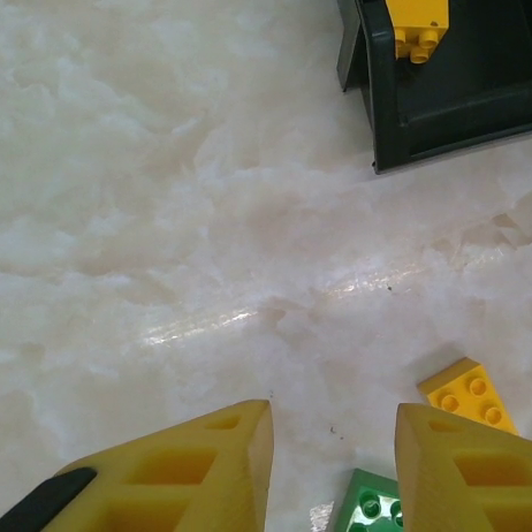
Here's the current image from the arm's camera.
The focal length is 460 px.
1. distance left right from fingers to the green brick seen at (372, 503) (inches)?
It's 0.7 in to the right.
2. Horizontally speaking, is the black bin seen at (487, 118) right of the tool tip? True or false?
true
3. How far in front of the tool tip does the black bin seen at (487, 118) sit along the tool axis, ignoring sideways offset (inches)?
About 5.8 in.
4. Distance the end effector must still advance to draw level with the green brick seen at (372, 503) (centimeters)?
The green brick seen at (372, 503) is 7.5 cm ahead.
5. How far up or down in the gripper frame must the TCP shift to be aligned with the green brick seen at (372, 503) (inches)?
The gripper's vertical error to the green brick seen at (372, 503), expressed in its own frame, is 5.1 in down.
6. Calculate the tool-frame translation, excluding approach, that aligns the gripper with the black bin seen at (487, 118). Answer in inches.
To center the black bin seen at (487, 118) on the tool axis, the gripper moves 2.8 in to the right and 1.5 in up.
